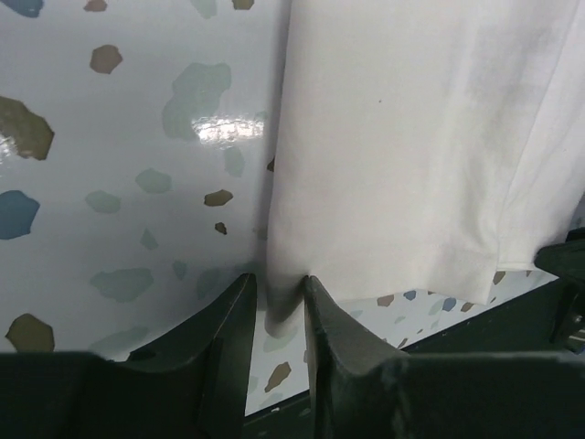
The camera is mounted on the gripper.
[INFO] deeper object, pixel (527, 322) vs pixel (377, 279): pixel (527, 322)
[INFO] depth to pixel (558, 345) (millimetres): 372
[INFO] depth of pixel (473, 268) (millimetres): 186
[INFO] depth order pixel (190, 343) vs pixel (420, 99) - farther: pixel (420, 99)
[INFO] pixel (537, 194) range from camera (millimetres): 229
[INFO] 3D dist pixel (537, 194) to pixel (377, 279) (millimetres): 135
